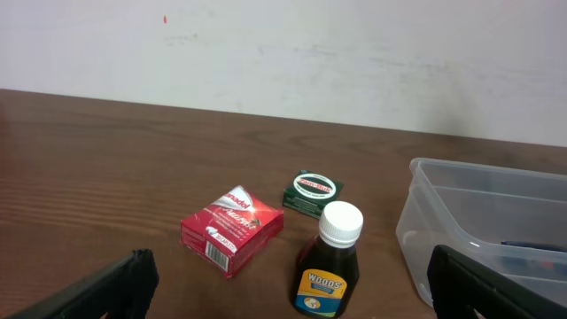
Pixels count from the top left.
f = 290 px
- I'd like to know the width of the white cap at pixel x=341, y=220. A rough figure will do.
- 3cm.
